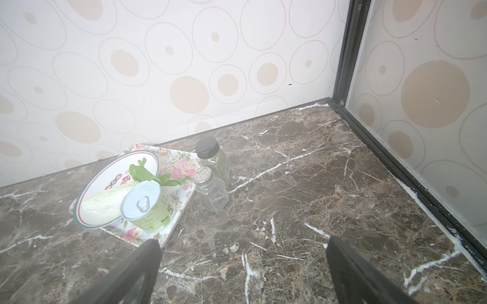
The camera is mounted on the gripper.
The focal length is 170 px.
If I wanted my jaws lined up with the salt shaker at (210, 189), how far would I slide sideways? 2.0 inches left
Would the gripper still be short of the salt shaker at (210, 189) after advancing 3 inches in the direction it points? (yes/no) Yes
